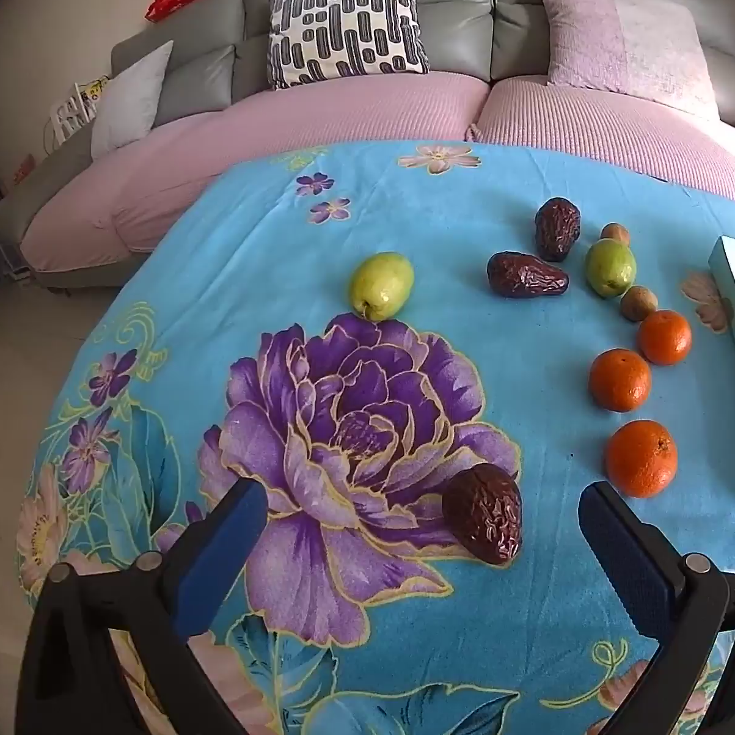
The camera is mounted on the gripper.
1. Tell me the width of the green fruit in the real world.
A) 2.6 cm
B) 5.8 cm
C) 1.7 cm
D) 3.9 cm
D)
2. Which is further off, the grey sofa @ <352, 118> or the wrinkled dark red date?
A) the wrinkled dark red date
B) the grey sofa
B)
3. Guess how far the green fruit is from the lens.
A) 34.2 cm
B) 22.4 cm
B)
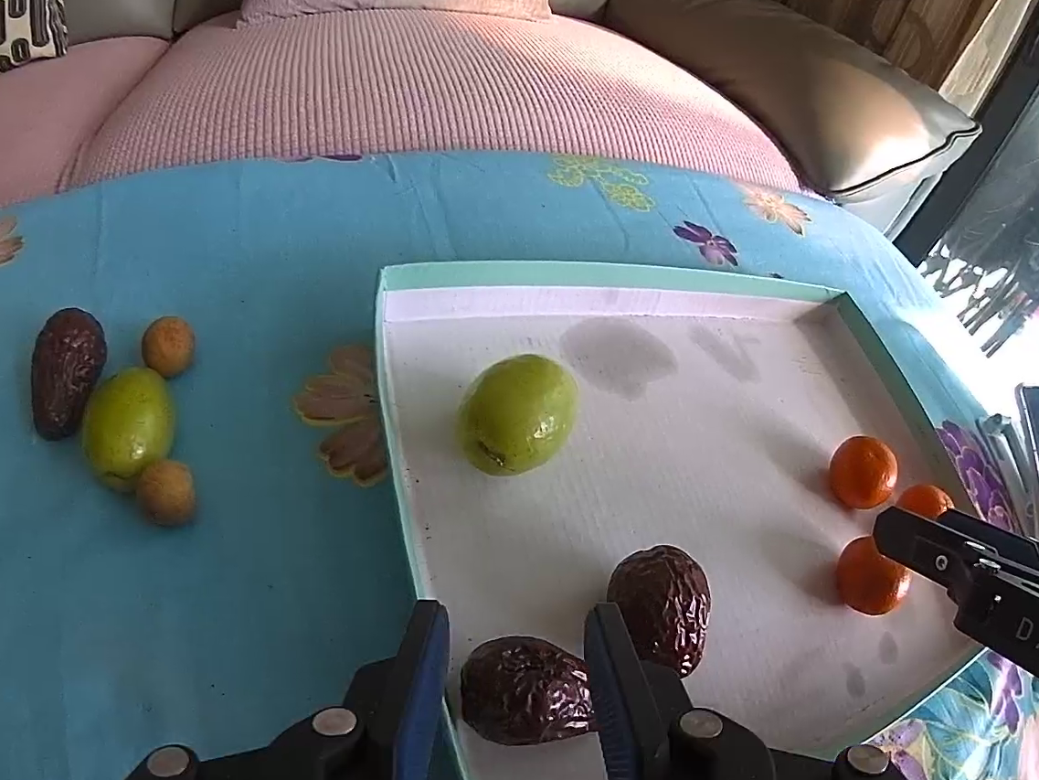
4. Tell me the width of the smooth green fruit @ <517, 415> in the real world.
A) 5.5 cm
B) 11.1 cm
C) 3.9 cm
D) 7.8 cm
C)
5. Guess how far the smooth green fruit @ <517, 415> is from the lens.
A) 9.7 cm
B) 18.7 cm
B)
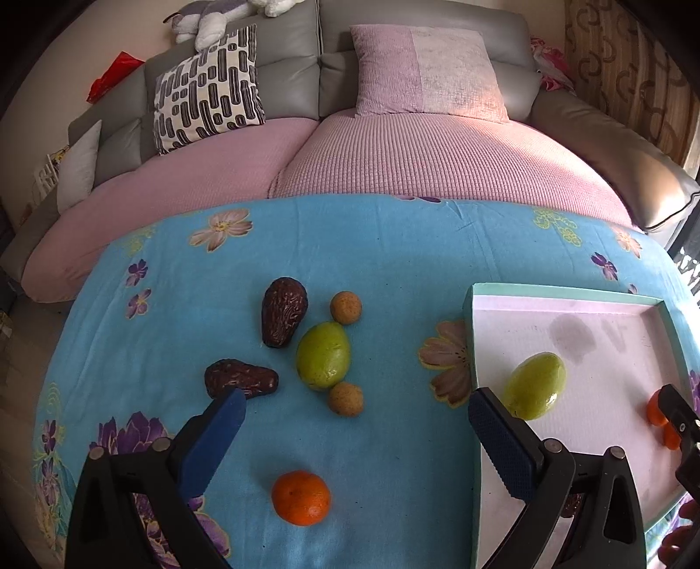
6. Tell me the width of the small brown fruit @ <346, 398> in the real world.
2.3 cm
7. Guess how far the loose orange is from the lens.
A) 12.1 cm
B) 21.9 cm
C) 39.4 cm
A)
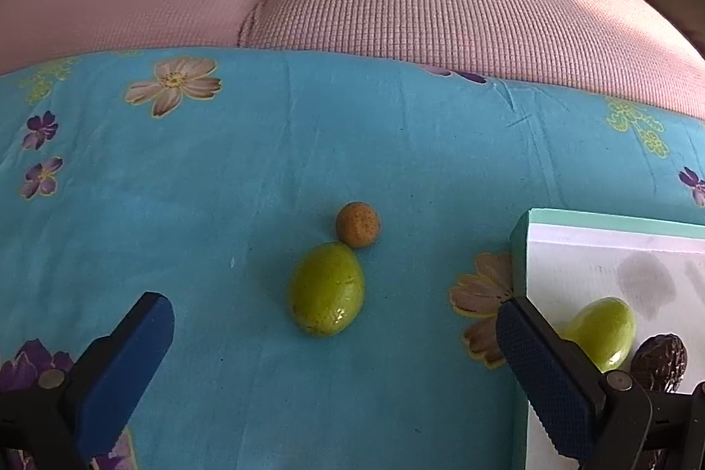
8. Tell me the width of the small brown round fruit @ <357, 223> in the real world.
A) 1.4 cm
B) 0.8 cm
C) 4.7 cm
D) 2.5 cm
D)
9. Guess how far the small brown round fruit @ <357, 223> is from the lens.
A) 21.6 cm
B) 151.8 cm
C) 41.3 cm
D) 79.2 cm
A)
